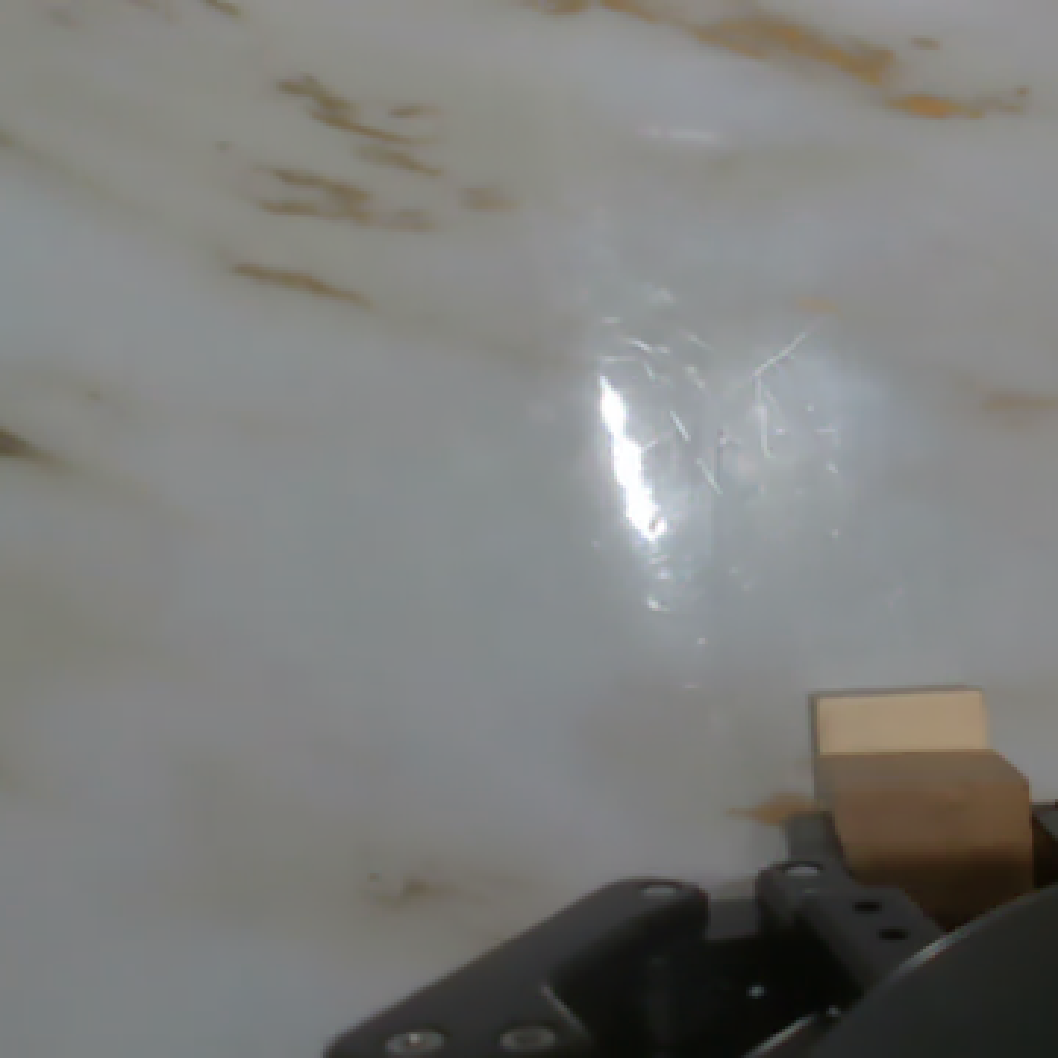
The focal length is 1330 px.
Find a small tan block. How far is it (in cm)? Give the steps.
Pixel: (868, 721)
Opposite edges: (816, 725), (986, 718)
Size in pixels = sqrt((986 - 816)^2 + (725 - 718)^2) = 170 px
Real size ≈ 2.9 cm
Depth = focal length * real size / size in pixels = 1330 * 2.9 / 170 = 22.7 cm
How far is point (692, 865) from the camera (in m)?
0.259
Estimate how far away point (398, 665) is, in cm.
26.5
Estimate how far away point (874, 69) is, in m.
0.273
